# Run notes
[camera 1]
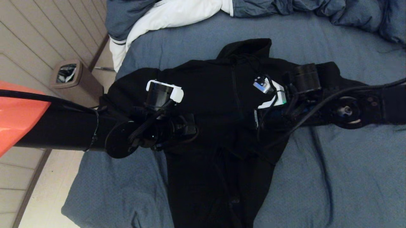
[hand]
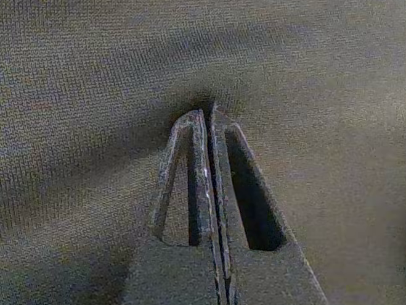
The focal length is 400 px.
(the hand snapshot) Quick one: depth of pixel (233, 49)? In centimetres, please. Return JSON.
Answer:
{"answer_cm": 14.3}
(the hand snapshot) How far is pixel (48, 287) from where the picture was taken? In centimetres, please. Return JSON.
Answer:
{"answer_cm": 11.8}
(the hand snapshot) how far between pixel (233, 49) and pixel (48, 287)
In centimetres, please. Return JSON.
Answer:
{"answer_cm": 9.9}
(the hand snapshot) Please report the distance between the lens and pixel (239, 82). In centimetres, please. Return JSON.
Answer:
{"answer_cm": 14.8}
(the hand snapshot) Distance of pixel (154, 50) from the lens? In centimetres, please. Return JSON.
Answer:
{"answer_cm": 12.6}
